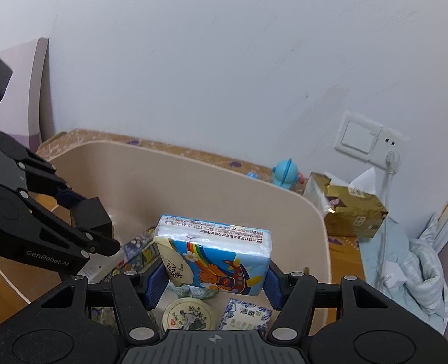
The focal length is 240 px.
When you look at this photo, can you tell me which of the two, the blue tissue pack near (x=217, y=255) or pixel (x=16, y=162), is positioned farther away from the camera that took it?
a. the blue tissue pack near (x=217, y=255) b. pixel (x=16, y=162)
b. pixel (x=16, y=162)

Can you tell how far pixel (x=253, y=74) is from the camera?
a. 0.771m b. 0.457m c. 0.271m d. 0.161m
b. 0.457m

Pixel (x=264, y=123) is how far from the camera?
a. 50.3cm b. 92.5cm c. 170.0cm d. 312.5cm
a. 50.3cm

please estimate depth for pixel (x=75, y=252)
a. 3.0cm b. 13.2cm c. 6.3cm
b. 13.2cm

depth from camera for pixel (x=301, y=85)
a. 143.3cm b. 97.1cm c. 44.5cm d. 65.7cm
c. 44.5cm

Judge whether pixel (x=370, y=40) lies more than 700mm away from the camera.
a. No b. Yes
a. No

